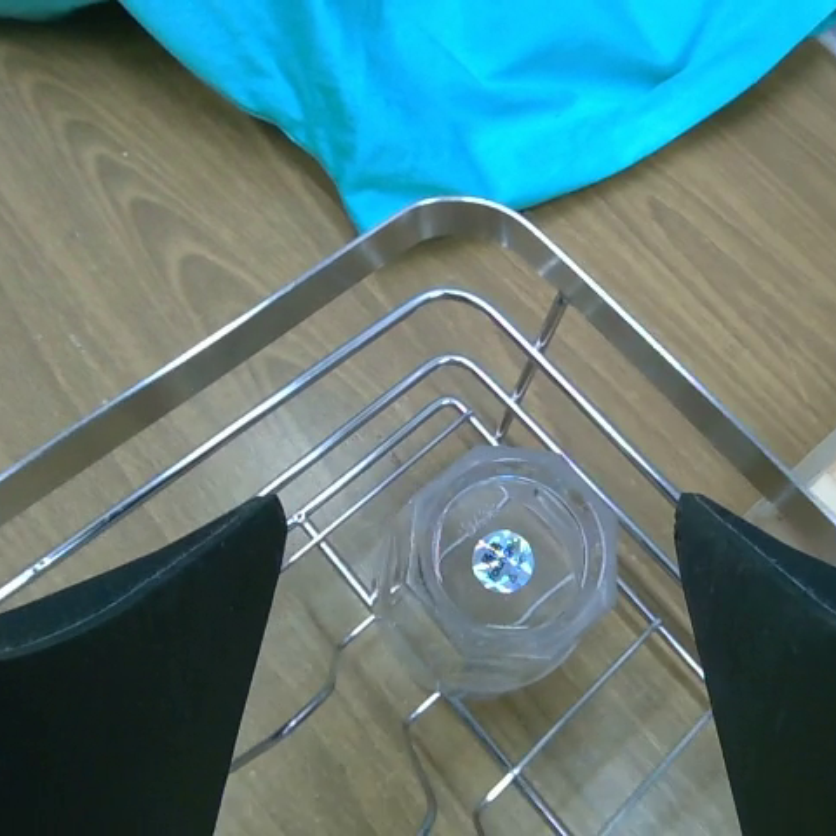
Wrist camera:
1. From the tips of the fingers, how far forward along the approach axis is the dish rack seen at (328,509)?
About 5.2 centimeters.
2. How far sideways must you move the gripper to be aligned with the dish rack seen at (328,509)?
Estimate: 5.6 centimeters left.
